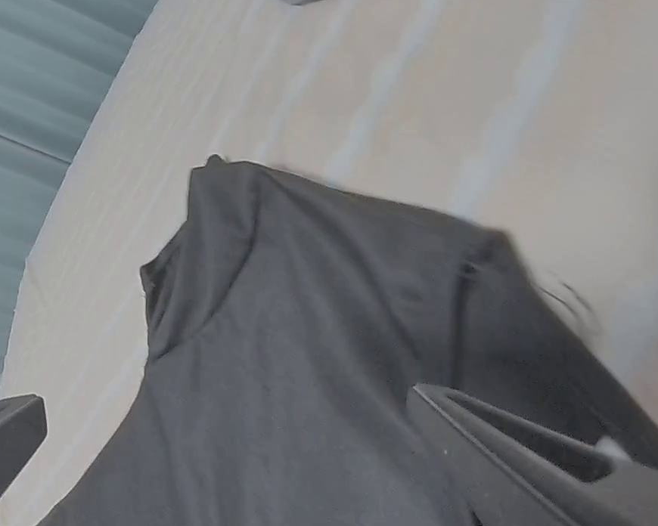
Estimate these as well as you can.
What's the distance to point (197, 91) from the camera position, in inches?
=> About 15.6 inches from the camera.
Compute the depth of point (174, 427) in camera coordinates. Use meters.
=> The depth is 0.244 meters.
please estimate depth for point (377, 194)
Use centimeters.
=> It's 19.3 centimeters away.
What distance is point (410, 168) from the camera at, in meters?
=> It's about 0.184 meters away.
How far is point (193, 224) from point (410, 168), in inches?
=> Approximately 6.1 inches.
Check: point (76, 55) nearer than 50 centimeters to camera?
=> no
